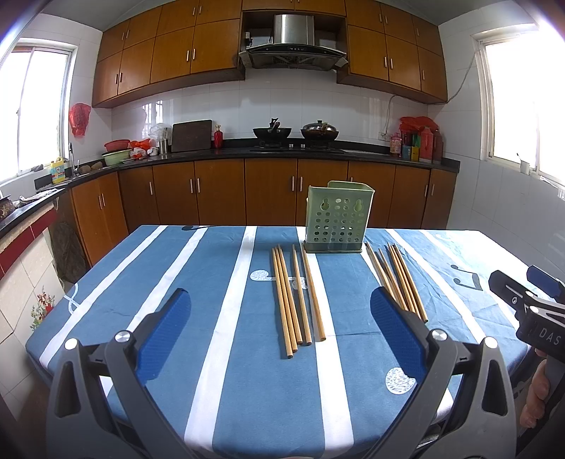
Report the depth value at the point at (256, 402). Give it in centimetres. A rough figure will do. 17 cm
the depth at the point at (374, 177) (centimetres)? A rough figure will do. 155 cm
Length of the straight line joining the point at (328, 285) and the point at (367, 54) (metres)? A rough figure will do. 1.99 m
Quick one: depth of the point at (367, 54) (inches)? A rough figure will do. 51 in
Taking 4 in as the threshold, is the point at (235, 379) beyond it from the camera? yep
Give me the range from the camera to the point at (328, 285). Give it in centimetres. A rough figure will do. 36 cm
